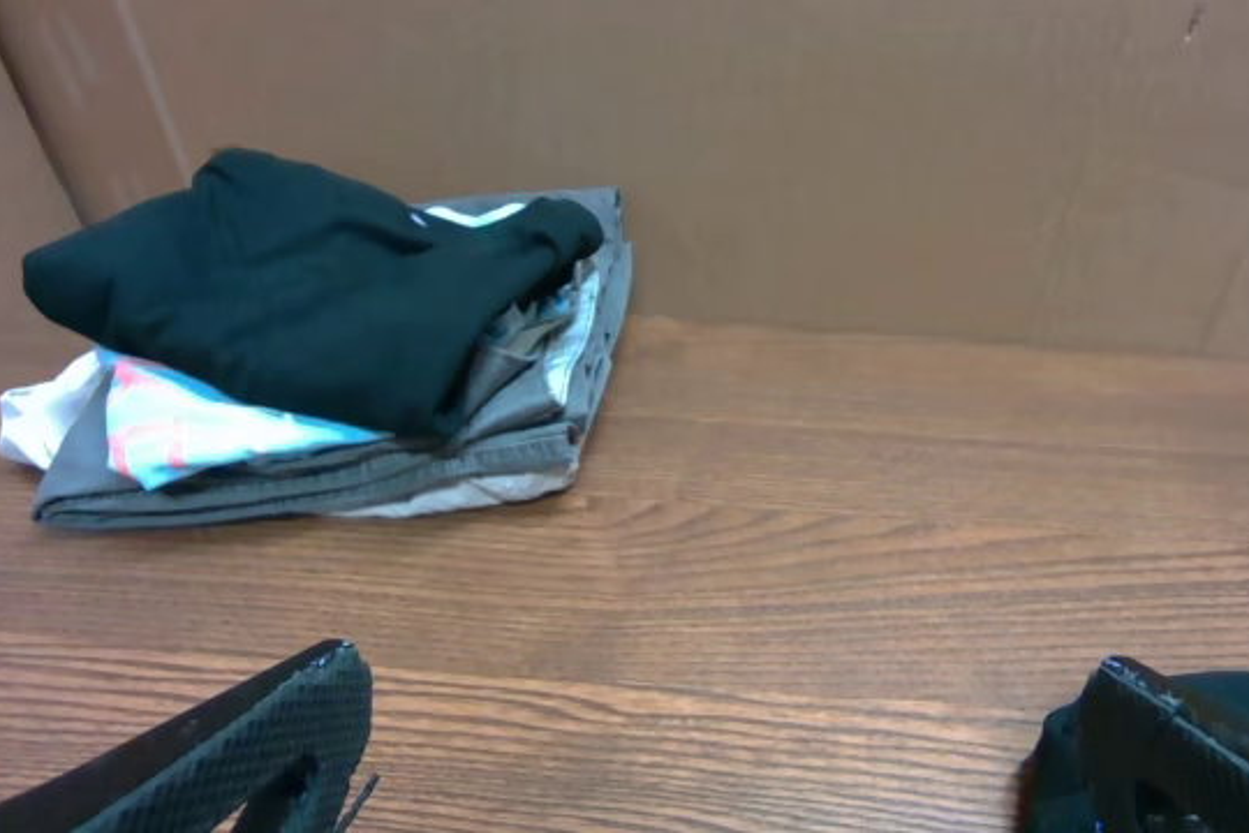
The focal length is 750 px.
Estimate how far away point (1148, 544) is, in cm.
39.6
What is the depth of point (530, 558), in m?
0.36
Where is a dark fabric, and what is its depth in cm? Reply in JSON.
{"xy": [274, 281], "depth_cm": 37.0}
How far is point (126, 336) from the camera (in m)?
0.35
